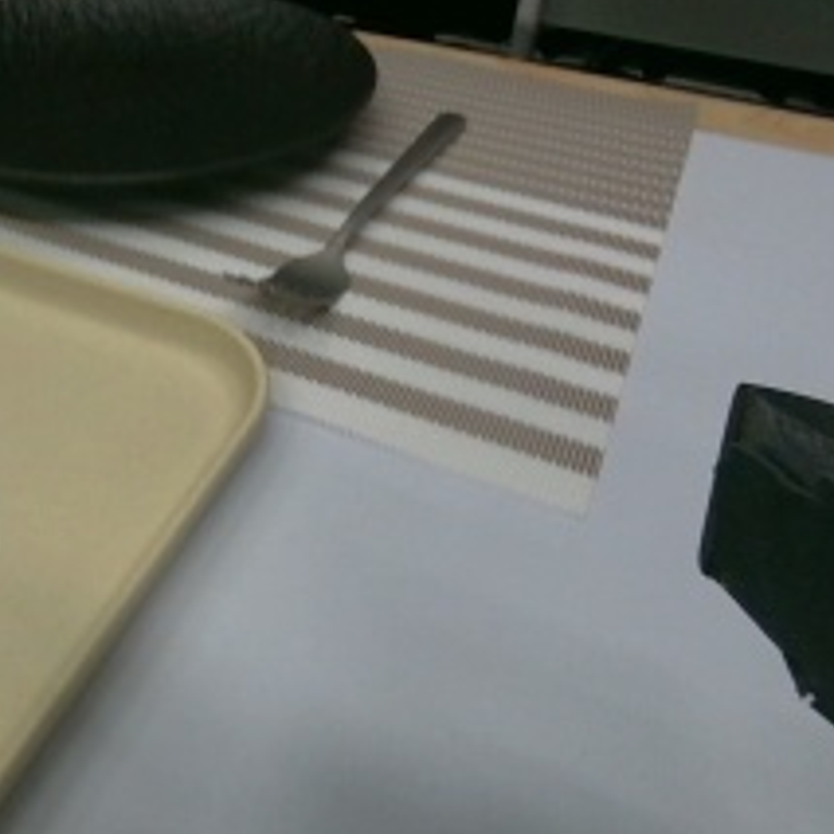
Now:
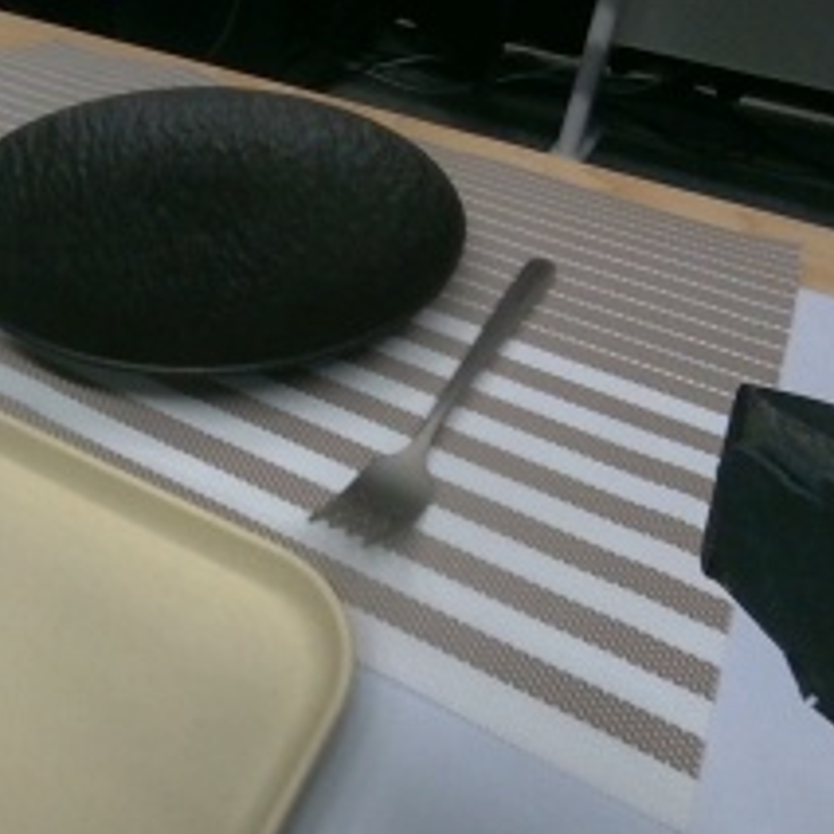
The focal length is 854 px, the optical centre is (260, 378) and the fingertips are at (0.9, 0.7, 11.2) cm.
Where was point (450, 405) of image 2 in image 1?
[364, 220]
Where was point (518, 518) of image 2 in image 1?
[432, 300]
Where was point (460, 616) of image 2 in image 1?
[373, 370]
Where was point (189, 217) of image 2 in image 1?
[112, 85]
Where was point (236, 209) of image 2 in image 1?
[158, 79]
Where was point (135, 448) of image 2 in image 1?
[61, 260]
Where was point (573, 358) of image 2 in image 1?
[483, 183]
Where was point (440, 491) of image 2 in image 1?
[356, 282]
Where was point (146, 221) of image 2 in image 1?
[70, 87]
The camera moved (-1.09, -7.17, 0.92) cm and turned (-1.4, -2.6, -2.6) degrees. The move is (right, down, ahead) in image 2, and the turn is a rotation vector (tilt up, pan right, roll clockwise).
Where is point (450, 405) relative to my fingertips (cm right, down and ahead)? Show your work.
Same point in image 1: (364, 220)
Lens distortion: small
With the camera's turn undone = (364, 220) rotated by (1.4, 2.6, 2.6) degrees = (412, 203)
Parallax in y = 203 - 405 = -202 px
Pixels from centre = 203 - 378 = -175 px
Depth = (focal length * move down - pixels from centre * move ahead) / parallax = (854 * (-7.17) - (-175) * 0.92) / (-202) = (-6123.18 - (-161)) / (-202) = -5962.18 / (-202) = 29.5 cm
Right of the camera = (x - centre x) * depth / focal length = (450 - 260) * 29.5 / 854 = 6.6 cm
Down from the camera = (y - centre y) * depth / focal length = (405 - 378) * 29.5 / 854 = 0.9 cm
Offset = (right, down, depth) - fingertips = (6.6, 0.9, 29.5) - (0.9, 0.7, 11.2) = (5.7, 0.2, 18.3) cm
Between the fingers? no
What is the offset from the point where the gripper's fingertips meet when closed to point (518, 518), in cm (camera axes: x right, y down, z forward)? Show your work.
Same point in image 1: (432, 300)
Lens distortion: small
With the camera's turn undone = (432, 300) rotated by (1.4, 2.6, 2.6) degrees = (477, 287)
Parallax in y = 287 - 518 = -231 px
Pixels from centre = 287 - 378 = -91 px
Depth = (focal length * move down - pixels from centre * move ahead) / parallax = (854 * (-7.17) - (-91) * 0.92) / (-231) = (-6123.18 - (-83.72)) / (-231) = -6039.46 / (-231) = 26.1 cm
Right of the camera = (x - centre x) * depth / focal length = (518 - 260) * 26.1 / 854 = 7.9 cm
Down from the camera = (y - centre y) * depth / focal length = (518 - 378) * 26.1 / 854 = 4.3 cm
Offset = (right, down, depth) - fingertips = (7.9, 4.3, 26.1) - (0.9, 0.7, 11.2) = (7.0, 3.6, 14.9) cm
Between the fingers? no
